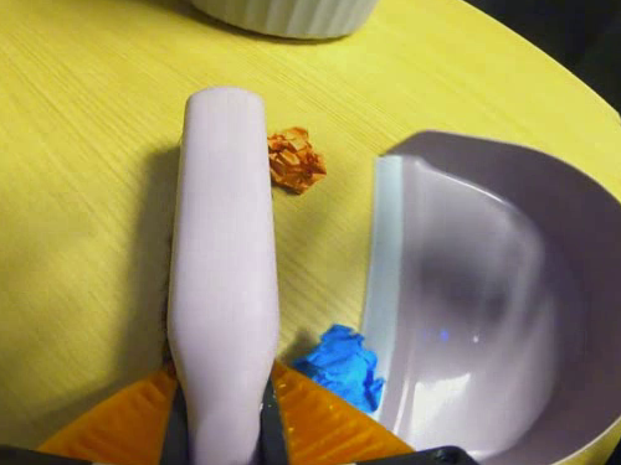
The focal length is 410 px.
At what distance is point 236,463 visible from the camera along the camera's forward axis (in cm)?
9.6

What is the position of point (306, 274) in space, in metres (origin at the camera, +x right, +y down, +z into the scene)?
(-0.002, 0.023, 0.188)

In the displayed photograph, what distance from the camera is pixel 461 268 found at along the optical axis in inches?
8.56

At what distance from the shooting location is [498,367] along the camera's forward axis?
0.20 metres

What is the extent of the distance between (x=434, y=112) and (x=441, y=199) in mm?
91

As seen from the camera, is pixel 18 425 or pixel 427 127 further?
pixel 427 127

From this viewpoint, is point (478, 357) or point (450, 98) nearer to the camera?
point (478, 357)

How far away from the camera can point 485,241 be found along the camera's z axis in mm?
232

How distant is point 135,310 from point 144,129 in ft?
0.37

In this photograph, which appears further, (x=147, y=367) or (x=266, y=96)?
(x=266, y=96)

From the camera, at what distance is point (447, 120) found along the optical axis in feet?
0.92

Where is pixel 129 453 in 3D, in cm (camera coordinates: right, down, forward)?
(-4.1, 6.7, 8.0)

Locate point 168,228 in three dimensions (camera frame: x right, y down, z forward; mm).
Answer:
(-65, -1, 175)

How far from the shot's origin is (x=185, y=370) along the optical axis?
0.11 metres

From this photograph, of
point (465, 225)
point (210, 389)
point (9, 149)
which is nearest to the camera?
point (210, 389)

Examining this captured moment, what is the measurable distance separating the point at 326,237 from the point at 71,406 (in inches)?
5.82

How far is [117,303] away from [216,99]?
0.358ft

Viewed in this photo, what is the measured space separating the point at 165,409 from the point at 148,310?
0.06 m

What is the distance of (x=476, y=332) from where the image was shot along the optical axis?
0.20m

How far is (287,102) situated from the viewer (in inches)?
9.39

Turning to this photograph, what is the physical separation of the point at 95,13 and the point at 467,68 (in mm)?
342

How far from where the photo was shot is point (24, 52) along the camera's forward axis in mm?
193

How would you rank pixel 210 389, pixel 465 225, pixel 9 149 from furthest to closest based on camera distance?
pixel 465 225 > pixel 9 149 > pixel 210 389
